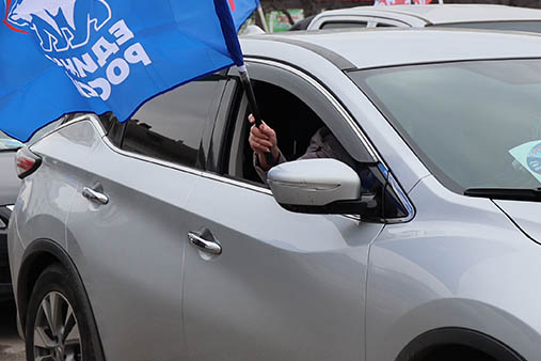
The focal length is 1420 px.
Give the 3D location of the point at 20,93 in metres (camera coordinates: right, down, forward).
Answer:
(-1.08, -0.38, 6.13)

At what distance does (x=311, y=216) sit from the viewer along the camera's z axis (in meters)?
4.47

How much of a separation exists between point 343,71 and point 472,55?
1.64 feet

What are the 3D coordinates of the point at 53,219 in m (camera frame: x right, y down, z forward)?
(-0.91, 0.16, 5.95)

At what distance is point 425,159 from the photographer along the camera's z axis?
14.0 ft

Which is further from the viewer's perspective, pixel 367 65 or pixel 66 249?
pixel 66 249

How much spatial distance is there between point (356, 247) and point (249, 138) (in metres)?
0.91

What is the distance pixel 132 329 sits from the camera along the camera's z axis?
536 cm

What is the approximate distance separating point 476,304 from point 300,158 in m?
1.29

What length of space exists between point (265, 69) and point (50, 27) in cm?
127

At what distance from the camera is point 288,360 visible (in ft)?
14.6

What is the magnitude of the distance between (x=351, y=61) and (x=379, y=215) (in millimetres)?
828

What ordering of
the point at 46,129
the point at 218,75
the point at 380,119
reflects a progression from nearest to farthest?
1. the point at 380,119
2. the point at 218,75
3. the point at 46,129

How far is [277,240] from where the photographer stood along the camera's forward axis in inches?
178

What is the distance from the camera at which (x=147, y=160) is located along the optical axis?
5491 mm

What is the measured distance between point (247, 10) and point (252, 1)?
0.13 m

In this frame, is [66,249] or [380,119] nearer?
[380,119]

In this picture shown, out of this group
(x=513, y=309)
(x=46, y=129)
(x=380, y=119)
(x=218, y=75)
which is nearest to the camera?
(x=513, y=309)

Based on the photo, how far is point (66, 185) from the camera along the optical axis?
5.95 metres

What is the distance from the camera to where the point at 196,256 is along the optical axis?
4.93m

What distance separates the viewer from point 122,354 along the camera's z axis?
546 centimetres

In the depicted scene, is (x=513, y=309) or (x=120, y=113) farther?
(x=120, y=113)

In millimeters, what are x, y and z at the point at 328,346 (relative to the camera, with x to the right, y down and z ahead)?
(170, 490, 4260)
